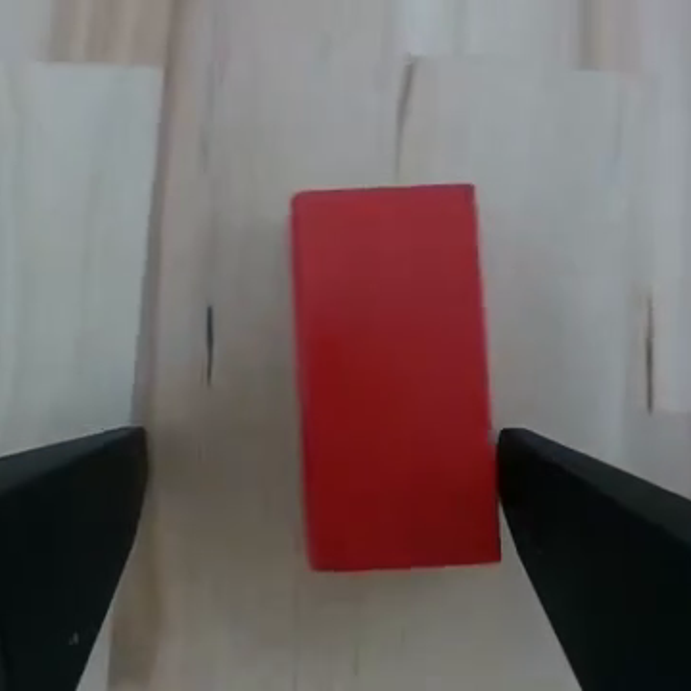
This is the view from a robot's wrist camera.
- Robot: what's my move to the red bar block at (392, 375) in my own frame, on all axes?
a) right: 0.9cm, up: 2.0cm, back: 1.0cm b) right: 0.9cm, down: 2.0cm, back: 1.0cm
- a)
